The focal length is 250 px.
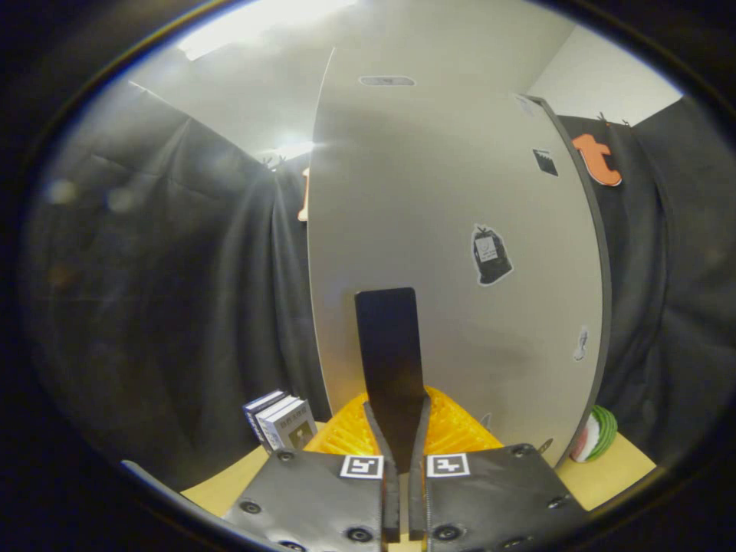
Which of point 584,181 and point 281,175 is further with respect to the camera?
point 281,175

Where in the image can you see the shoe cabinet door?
(444,231)

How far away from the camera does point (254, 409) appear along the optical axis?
47.1 cm

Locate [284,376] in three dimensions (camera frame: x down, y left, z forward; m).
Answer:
(0.444, 0.346, 0.887)

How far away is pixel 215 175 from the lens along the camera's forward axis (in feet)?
2.08

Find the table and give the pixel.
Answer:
(609, 475)

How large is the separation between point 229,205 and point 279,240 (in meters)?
0.26

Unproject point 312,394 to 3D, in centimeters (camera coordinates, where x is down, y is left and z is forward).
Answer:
(52.4, 23.5, 87.1)

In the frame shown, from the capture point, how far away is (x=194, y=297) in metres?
0.59

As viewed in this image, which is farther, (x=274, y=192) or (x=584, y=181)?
(x=274, y=192)

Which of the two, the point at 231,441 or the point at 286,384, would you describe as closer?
the point at 231,441

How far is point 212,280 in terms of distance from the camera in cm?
66.7

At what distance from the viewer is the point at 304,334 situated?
2.892 ft

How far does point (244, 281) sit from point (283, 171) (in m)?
0.57

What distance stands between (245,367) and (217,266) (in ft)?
1.26

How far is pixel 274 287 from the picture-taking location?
920 millimetres

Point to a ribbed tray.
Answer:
(451, 429)

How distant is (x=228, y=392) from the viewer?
24.49 inches

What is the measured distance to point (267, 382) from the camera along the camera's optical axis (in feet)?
2.62

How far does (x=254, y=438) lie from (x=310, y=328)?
0.51 meters
